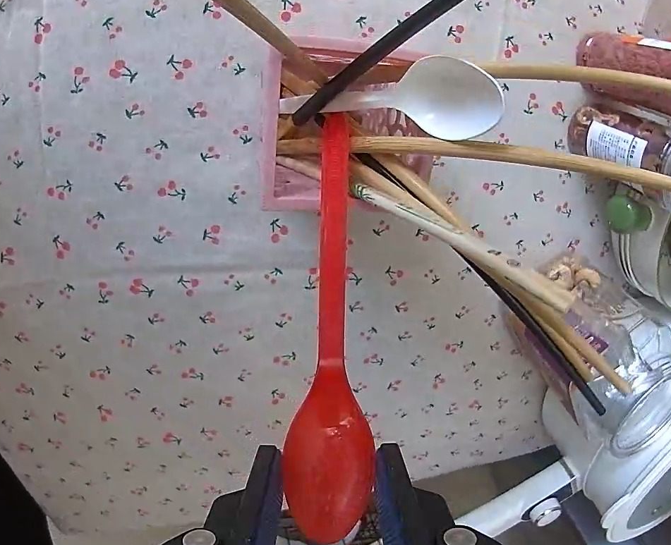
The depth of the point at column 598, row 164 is 141 millimetres.
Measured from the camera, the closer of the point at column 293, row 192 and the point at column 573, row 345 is the point at column 573, row 345.
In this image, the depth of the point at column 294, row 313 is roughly 329 millimetres.
